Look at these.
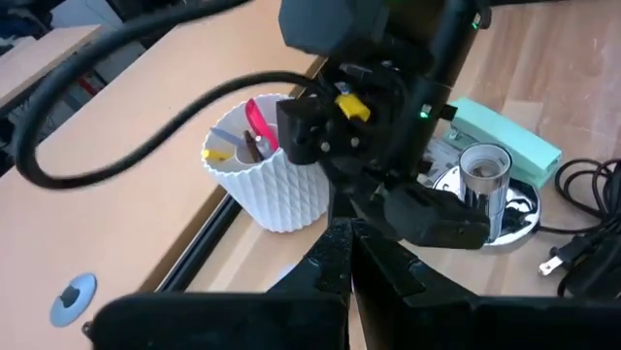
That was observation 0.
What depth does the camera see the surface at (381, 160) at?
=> Roughly 0.211 meters.
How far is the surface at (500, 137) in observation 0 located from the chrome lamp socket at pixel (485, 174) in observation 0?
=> Somewhere around 0.076 meters.
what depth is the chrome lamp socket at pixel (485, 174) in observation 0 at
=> 0.261 meters, roughly.
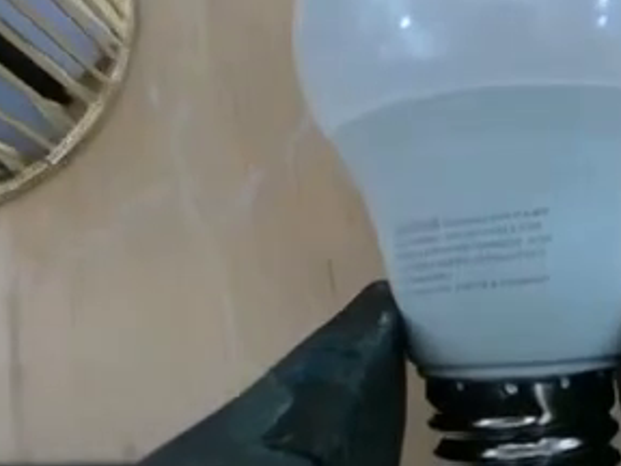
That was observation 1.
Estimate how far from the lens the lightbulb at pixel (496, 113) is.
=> It's 0.082 meters away.
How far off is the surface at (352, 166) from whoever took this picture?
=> It's roughly 0.098 meters from the lens.
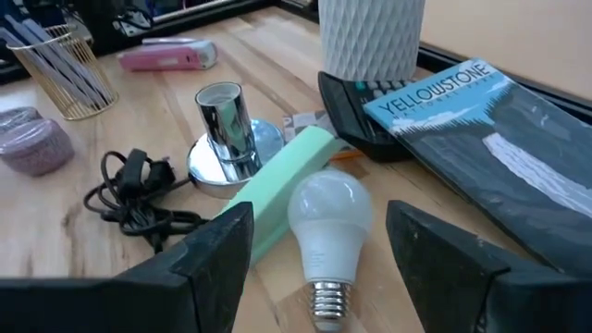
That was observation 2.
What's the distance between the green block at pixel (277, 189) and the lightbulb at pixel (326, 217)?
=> Somewhere around 0.042 meters.
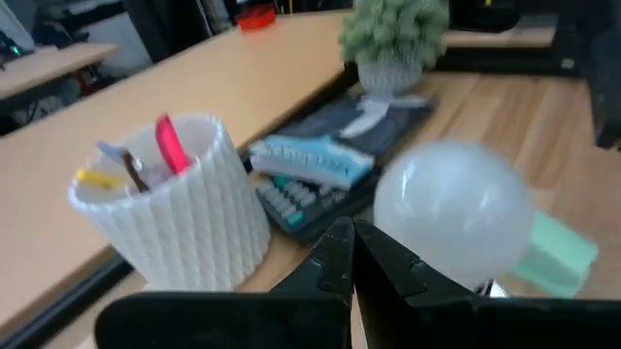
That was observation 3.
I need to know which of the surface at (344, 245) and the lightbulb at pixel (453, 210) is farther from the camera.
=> The lightbulb at pixel (453, 210) is the farther one.
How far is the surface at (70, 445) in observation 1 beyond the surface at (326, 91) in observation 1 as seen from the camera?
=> by 0.042 meters
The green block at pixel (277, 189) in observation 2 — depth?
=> The green block at pixel (277, 189) in observation 2 sits about 0.209 meters away.
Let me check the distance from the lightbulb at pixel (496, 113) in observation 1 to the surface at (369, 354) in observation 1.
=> Looks like 0.032 meters.
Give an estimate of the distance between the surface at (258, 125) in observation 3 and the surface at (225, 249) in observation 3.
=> Close to 0.301 meters.
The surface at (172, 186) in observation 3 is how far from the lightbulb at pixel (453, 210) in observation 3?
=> Approximately 0.162 meters.
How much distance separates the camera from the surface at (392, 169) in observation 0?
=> That's 0.216 meters.
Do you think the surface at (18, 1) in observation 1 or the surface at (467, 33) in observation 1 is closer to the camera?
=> That's the surface at (467, 33) in observation 1.
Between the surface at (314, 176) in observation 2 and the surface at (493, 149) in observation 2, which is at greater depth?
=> The surface at (493, 149) in observation 2 is farther.
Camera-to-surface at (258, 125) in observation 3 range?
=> About 0.508 meters.
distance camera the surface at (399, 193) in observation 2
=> Somewhere near 0.247 meters.
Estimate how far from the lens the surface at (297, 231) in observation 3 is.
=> It's about 0.265 meters away.
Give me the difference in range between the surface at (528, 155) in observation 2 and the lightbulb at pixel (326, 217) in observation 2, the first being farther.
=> 0.047 meters behind.
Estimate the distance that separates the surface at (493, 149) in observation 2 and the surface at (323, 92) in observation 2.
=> I get 0.156 meters.
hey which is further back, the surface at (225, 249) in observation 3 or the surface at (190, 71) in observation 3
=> the surface at (190, 71) in observation 3
